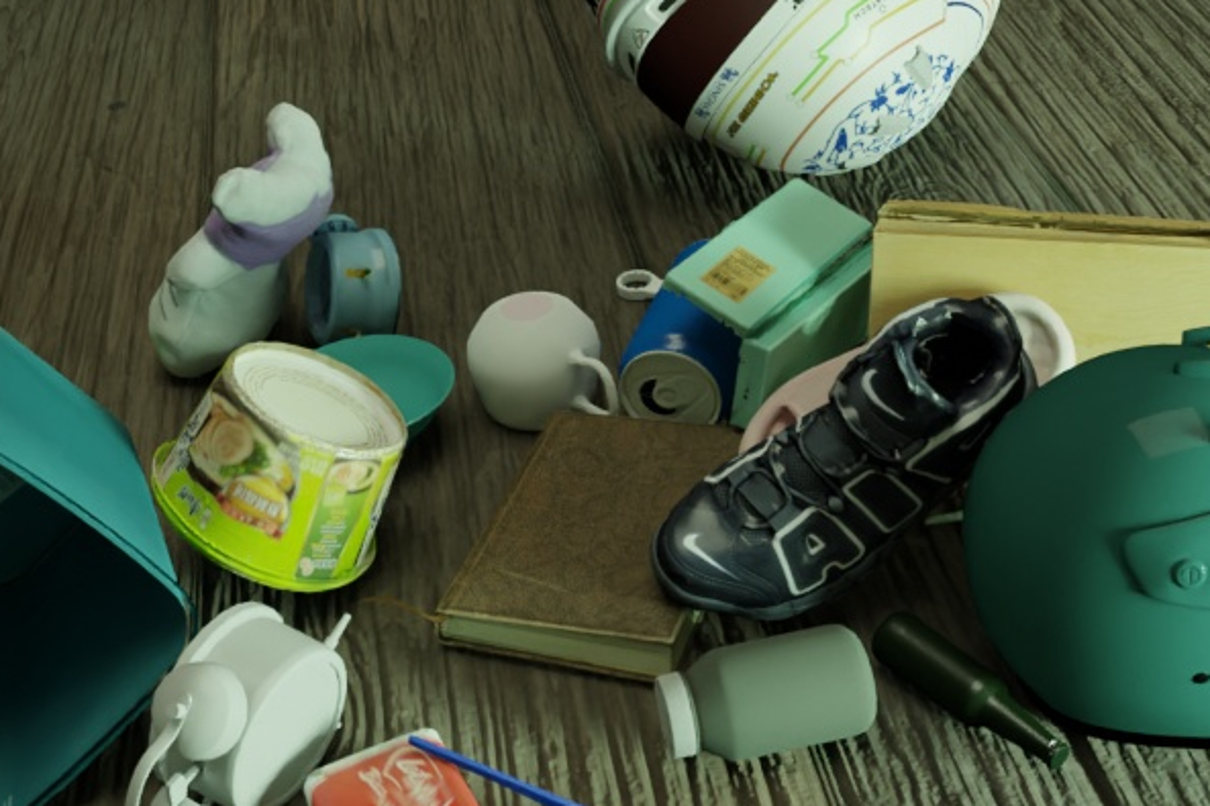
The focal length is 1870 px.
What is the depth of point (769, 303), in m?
1.19
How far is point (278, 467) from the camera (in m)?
1.08
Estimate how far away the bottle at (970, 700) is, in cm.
99.3
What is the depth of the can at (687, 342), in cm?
126.5
